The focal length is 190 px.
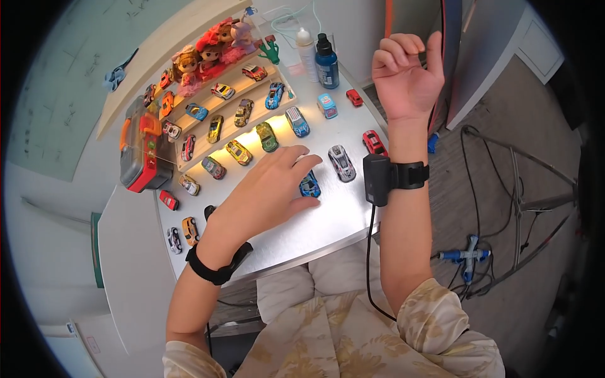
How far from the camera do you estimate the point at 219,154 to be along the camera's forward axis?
401 millimetres

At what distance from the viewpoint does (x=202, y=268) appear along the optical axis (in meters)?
0.216

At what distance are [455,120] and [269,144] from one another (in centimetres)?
111.8

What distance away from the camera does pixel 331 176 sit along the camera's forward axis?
340 mm

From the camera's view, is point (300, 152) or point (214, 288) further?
point (300, 152)

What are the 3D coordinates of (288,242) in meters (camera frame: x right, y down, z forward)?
(-0.020, 0.099, 0.341)

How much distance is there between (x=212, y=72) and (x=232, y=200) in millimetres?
291

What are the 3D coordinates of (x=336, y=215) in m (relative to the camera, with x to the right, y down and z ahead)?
(0.063, 0.048, 0.328)

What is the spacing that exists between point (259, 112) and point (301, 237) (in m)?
0.269

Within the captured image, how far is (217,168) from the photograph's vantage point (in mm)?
373

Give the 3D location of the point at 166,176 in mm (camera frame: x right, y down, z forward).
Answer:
(-333, -28, 401)

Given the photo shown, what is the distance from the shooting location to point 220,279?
0.228m

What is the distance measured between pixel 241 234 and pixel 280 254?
5.51 inches

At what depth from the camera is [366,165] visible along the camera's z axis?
23.7 cm

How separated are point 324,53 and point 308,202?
0.260m

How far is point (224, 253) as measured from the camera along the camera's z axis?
0.707ft

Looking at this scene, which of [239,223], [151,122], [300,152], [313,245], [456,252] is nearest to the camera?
[239,223]

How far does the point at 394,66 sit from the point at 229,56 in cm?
30.6

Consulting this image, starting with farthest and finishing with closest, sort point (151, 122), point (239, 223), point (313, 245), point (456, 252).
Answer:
point (456, 252) > point (151, 122) > point (313, 245) > point (239, 223)

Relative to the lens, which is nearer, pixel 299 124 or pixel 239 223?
pixel 239 223

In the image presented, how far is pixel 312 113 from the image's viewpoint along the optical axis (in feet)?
1.222

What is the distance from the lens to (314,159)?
0.282 meters

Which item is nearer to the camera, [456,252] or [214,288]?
[214,288]
